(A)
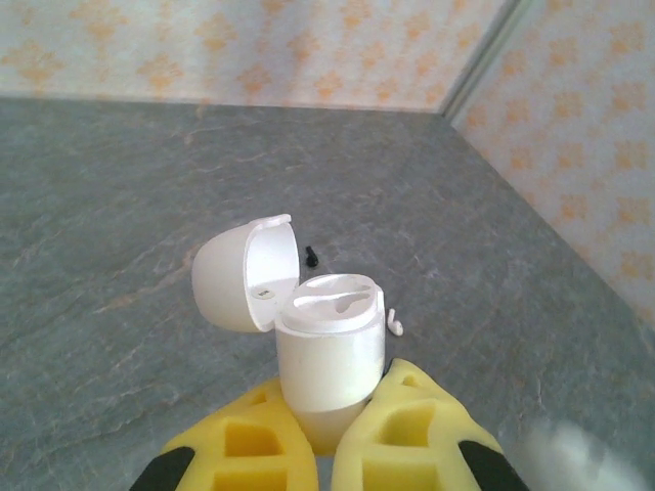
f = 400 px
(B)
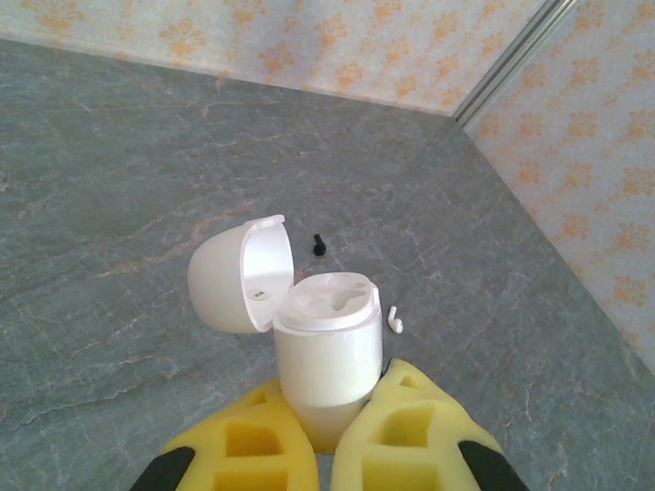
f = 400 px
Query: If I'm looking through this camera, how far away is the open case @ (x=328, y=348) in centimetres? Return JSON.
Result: {"result_cm": 7}
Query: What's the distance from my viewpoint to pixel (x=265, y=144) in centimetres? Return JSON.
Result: {"result_cm": 54}
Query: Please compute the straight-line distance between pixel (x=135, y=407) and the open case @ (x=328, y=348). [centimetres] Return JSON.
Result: {"result_cm": 28}
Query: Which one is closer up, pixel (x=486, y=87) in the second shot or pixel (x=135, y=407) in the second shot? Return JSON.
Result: {"result": "pixel (x=135, y=407) in the second shot"}
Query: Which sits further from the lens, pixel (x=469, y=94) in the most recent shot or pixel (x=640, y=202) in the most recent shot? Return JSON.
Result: {"result": "pixel (x=469, y=94) in the most recent shot"}
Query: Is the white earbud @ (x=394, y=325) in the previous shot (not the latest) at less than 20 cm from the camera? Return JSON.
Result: {"result": false}
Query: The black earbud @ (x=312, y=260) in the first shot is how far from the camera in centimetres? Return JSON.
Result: {"result_cm": 46}
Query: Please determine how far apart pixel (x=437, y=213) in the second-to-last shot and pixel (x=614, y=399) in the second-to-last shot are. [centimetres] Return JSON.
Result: {"result_cm": 33}
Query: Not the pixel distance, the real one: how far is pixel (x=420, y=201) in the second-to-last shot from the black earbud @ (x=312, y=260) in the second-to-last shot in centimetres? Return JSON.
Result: {"result_cm": 26}
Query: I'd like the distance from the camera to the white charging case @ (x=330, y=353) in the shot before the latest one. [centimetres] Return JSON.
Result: {"result_cm": 7}
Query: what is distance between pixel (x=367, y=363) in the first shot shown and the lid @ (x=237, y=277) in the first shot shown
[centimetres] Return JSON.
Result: {"result_cm": 3}
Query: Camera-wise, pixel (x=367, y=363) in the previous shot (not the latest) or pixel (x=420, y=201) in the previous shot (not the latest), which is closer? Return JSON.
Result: {"result": "pixel (x=367, y=363) in the previous shot (not the latest)"}
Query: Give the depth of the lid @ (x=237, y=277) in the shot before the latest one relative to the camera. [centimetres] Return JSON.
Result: {"result_cm": 7}
